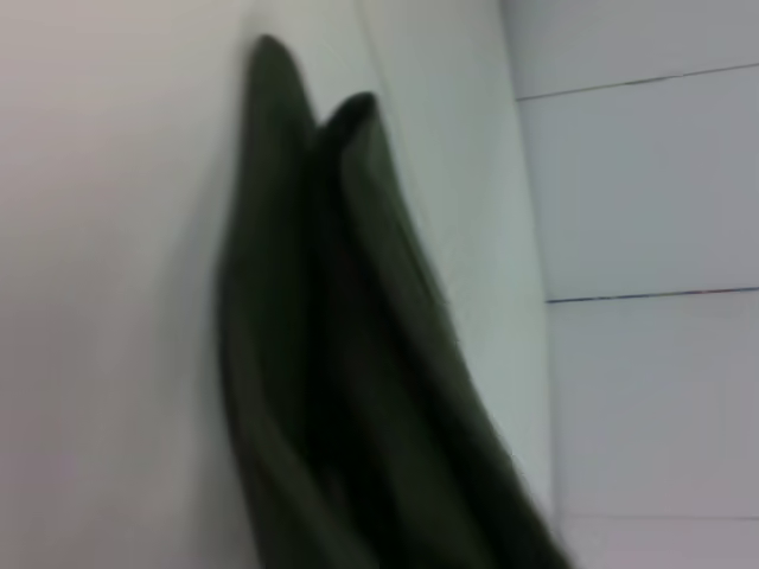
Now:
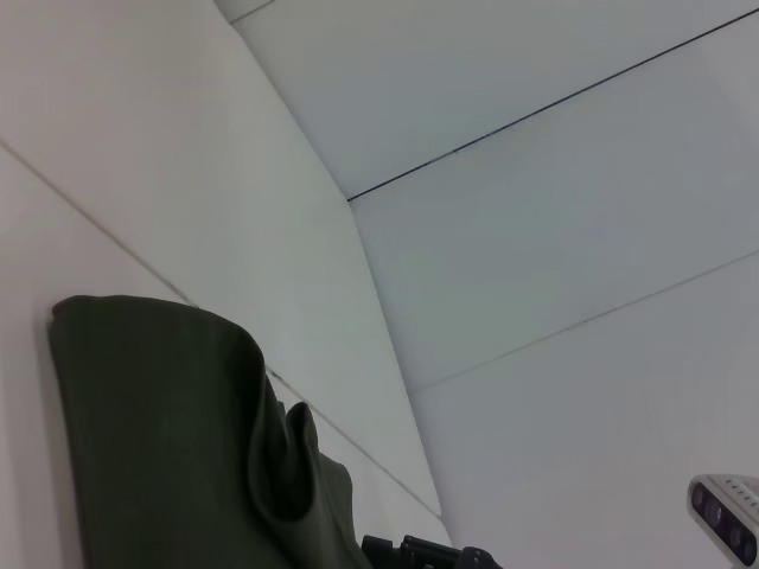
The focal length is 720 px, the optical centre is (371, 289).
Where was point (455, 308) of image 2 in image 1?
[628, 448]
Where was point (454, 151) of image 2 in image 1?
[676, 293]
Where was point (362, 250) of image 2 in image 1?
[546, 353]
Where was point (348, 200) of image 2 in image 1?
[547, 302]
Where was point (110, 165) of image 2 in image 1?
[437, 168]
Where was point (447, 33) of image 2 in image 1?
[720, 177]
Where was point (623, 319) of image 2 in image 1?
out of view
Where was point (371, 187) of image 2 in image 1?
[576, 298]
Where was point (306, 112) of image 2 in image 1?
[547, 203]
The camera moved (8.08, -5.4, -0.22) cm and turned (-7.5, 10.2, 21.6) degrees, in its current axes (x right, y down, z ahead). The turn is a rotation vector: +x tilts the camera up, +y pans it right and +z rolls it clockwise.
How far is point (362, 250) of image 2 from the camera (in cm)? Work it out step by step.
In image 1: (546, 353)
Lens distortion: small
With the camera's turn undone = (546, 353) rotated by (7.5, -10.2, -21.6) degrees = (411, 216)
Parallax in x = 411 - 362 = 49 px
Pixels from centre = 411 - 371 = 40 px
Depth = (focal length · move right - pixels from centre · move ahead) / parallax = (720 · 8.08 - 40 · (-0.22)) / 49 = (5817.6 - (-8.8)) / 49 = 5826.4 / 49 = 118.9 cm
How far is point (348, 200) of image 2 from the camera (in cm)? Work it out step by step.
In image 1: (547, 302)
Lens distortion: small
With the camera's turn undone = (547, 302) rotated by (7.5, -10.2, -21.6) degrees = (395, 169)
Parallax in x = 395 - 348 = 47 px
Pixels from centre = 395 - 371 = 24 px
Depth = (focal length · move right - pixels from centre · move ahead) / parallax = (720 · 8.08 - 24 · (-0.22)) / 47 = (5817.6 - (-5.28)) / 47 = 5822.88 / 47 = 123.9 cm
